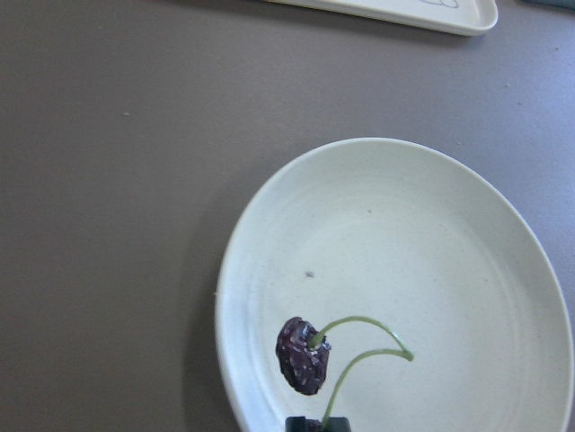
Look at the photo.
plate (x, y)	column 431, row 244
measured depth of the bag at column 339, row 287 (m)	not found
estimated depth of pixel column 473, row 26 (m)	0.346
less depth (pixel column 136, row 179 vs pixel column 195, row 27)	pixel column 136, row 179
